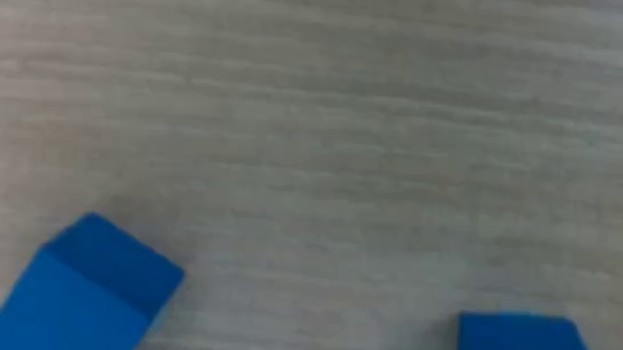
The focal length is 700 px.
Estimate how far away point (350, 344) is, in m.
0.166
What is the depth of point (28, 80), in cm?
15.3
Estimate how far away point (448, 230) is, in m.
0.159
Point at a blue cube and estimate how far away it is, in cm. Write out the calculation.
Position in the image: (93, 289)
Opposite edges: (27, 269), (135, 344)
Apparent size = √((135 − 27)² + (344 − 269)²) = 131 px
Physical size ≈ 2.5 cm
Distance = focal length × physical size / apparent size = 700 × 2.5 / 131 = 13.4 cm
